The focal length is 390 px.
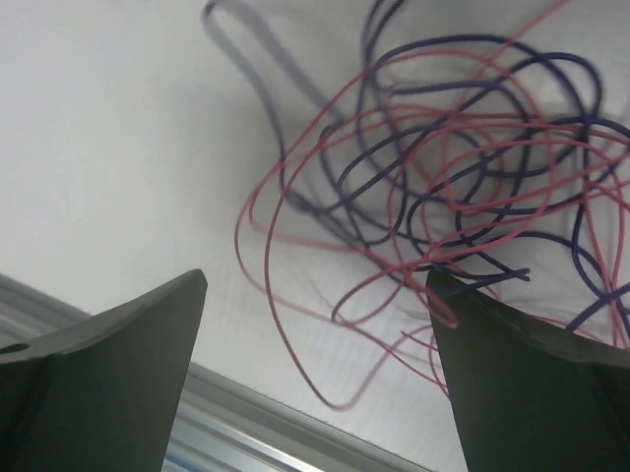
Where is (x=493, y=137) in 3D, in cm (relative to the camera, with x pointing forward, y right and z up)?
(12.8, 5.8, 3.3)

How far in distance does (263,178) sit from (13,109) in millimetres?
134

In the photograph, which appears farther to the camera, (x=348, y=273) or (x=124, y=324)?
(x=348, y=273)

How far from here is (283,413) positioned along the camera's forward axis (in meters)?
0.217

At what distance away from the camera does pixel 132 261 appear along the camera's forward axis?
0.659ft

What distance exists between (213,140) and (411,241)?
0.297 ft

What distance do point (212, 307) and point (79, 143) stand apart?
0.101 m

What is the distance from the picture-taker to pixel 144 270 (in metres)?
0.201

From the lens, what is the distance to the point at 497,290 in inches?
5.81

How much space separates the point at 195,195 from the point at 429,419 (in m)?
0.154

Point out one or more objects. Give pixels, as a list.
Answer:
- cables (463, 157)

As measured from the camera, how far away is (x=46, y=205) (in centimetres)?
20.3

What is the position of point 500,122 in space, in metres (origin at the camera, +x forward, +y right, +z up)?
(0.125, 0.059, 0.037)

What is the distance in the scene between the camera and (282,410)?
0.216 metres

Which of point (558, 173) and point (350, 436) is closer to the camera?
point (558, 173)

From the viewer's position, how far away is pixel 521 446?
83mm

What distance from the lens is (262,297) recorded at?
185 mm
